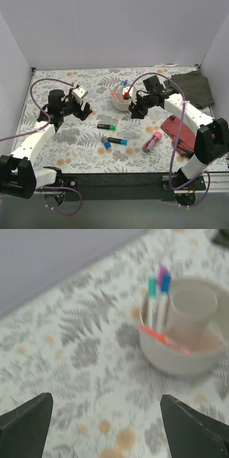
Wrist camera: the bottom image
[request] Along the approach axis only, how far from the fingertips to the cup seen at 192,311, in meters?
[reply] Estimated 0.187 meters.
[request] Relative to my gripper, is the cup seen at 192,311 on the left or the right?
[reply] Right, as far as I can tell.
